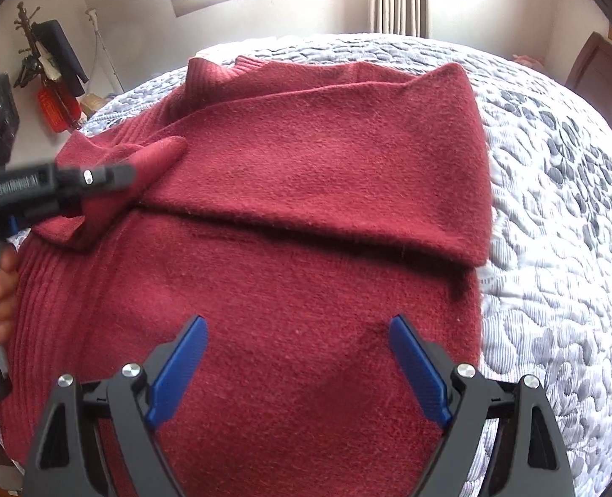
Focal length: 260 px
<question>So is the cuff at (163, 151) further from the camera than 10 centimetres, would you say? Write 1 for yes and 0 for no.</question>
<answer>1</answer>
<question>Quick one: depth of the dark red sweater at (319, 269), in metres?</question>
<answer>0.149 metres</answer>
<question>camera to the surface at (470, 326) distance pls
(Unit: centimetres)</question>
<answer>11.5 centimetres</answer>
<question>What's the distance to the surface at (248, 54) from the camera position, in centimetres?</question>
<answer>31.6 centimetres</answer>
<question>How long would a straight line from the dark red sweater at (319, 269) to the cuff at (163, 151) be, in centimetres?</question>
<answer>18.0 centimetres</answer>
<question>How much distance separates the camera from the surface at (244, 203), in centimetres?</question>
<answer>17.1 centimetres</answer>
